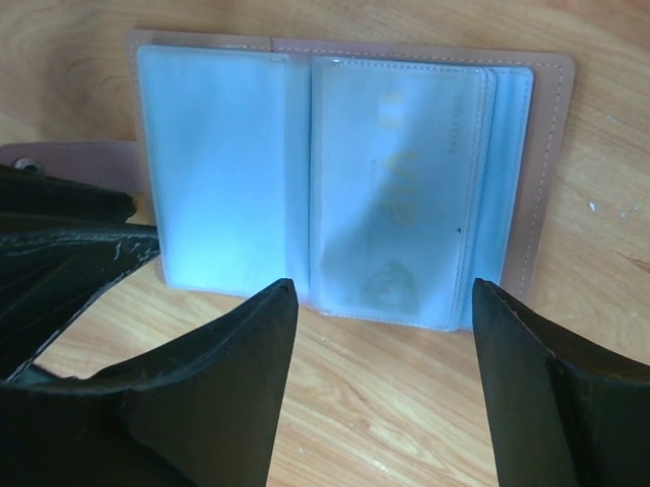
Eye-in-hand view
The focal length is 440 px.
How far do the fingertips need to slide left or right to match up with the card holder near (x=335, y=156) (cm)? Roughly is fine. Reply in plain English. The left/right gap between the gripper fingers and the card holder near (x=335, y=156) measures 1 cm left.
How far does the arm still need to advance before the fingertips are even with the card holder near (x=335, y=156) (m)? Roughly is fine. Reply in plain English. Looking down the gripper's axis, the fingertips are behind the card holder near (x=335, y=156) by 0.04 m.
